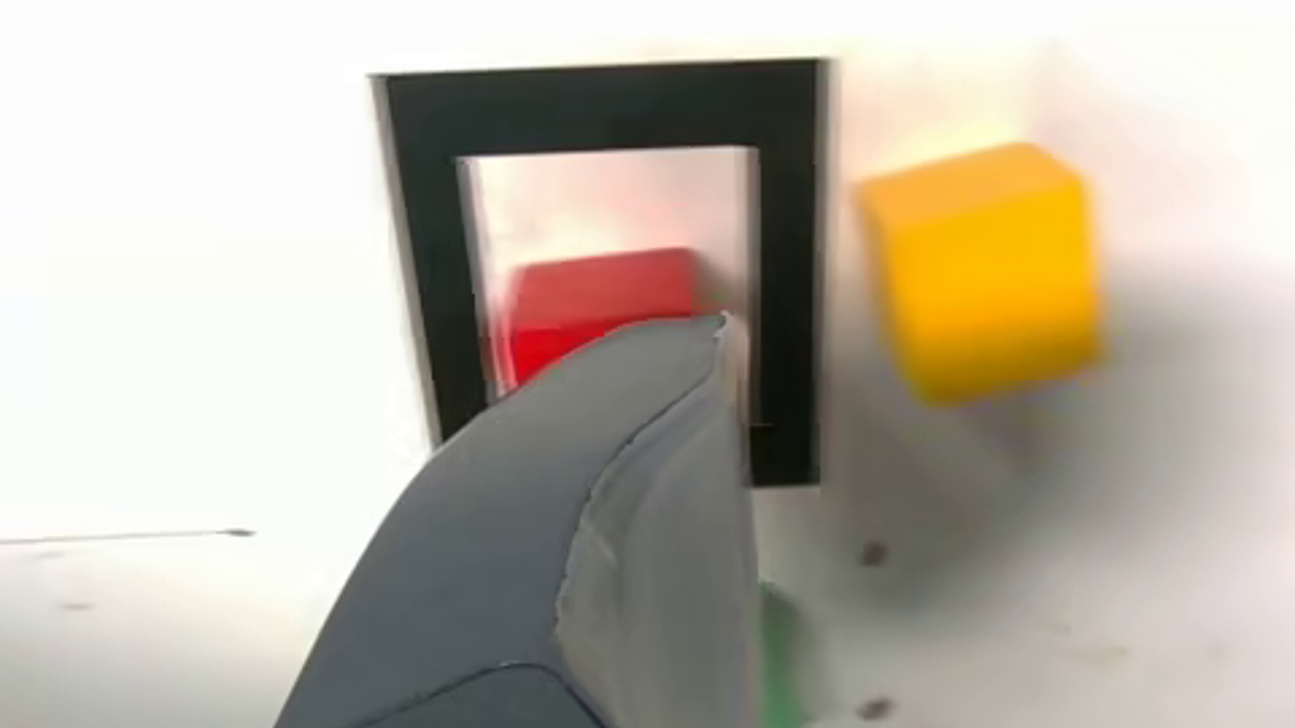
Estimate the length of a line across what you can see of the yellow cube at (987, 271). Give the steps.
Actual size: about 5.3 cm
Opposite edges: (966, 154), (1009, 390)
Size in the image = sqrt((1009 - 966)^2 + (390 - 154)^2) = 240 px
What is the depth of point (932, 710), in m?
0.312
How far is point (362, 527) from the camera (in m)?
0.269
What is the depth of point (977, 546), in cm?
28.6
